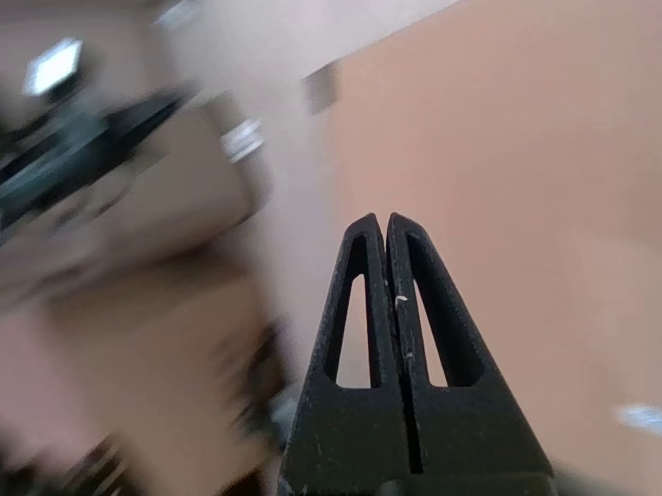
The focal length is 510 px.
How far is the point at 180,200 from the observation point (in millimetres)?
908

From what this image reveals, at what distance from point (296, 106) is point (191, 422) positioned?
76.7cm

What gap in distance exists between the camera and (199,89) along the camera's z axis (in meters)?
0.986

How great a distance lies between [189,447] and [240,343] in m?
0.268

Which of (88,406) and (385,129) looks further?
(88,406)

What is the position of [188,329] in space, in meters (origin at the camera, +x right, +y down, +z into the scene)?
(-0.298, 0.171, 1.071)

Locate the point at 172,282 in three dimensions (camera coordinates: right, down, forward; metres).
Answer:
(-0.336, 0.072, 1.086)

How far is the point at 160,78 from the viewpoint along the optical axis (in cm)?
112.3

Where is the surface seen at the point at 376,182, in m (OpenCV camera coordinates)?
(0.039, -0.056, 0.444)

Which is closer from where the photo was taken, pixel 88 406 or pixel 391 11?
pixel 391 11

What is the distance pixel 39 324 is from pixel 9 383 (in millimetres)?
153

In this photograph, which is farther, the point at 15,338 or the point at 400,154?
the point at 15,338

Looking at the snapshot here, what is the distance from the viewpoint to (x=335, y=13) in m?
0.584

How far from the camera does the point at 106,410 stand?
1.024m

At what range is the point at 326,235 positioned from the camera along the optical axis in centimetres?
83.0

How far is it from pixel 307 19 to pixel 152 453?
3.107 feet

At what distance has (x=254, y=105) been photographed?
834mm

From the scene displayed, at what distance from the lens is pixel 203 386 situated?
1.134 meters

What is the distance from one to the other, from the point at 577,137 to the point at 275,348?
3.203 feet

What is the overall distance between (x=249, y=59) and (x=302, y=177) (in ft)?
0.644

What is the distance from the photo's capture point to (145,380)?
41.33 inches
